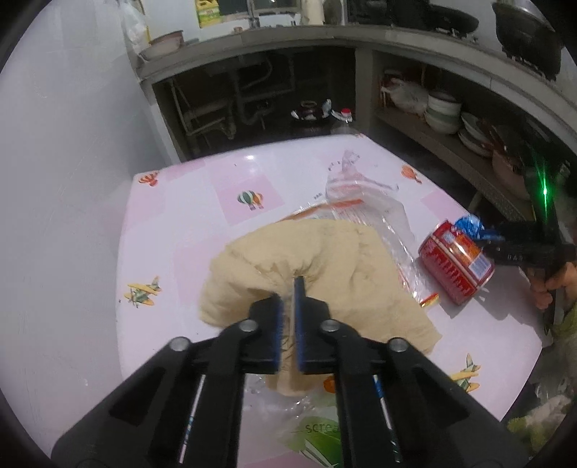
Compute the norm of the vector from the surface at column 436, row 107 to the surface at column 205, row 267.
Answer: roughly 960 mm
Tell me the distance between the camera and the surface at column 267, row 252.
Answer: roughly 123 mm
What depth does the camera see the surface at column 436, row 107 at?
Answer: roughly 647 mm
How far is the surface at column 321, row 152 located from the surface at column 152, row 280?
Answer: roughly 390 mm
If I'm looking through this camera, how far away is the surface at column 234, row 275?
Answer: roughly 112 mm
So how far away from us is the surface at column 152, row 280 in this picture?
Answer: roughly 270 mm
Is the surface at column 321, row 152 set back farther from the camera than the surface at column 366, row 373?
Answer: yes
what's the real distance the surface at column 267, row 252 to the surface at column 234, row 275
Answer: roughly 23 mm
